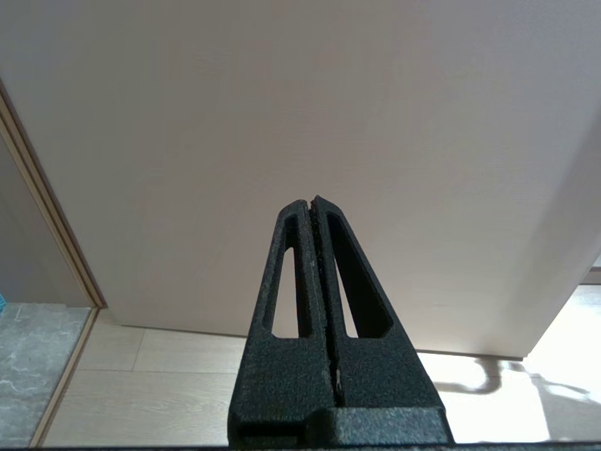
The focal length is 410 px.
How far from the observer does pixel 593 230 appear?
678 millimetres

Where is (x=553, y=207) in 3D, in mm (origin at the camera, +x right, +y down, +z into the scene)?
(387, -28, 654)

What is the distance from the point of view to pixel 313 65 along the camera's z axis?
531mm

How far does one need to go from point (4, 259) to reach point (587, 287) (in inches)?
55.30

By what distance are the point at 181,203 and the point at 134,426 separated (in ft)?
1.510

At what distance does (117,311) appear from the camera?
2.980ft

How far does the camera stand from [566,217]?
2.181ft

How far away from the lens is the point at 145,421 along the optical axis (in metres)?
0.781

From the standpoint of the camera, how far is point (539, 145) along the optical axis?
0.588 metres

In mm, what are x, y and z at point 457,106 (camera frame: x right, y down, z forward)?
(206, -158, 556)

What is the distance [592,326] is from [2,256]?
1363mm

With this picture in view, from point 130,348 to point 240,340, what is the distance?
25.3 cm

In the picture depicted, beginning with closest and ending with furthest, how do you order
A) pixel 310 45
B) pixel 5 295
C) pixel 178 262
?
1. pixel 310 45
2. pixel 178 262
3. pixel 5 295

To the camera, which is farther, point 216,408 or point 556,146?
point 216,408

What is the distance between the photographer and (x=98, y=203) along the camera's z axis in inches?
27.63

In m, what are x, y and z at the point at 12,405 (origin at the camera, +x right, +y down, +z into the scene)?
(-0.589, 0.367, 0.775)

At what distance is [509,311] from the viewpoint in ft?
2.680

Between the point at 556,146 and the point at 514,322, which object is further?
the point at 514,322

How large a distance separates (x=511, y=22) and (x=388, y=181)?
0.250 meters

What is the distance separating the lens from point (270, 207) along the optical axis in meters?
0.683

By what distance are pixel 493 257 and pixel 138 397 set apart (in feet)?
2.432

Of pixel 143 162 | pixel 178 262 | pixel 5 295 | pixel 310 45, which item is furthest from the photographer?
pixel 5 295
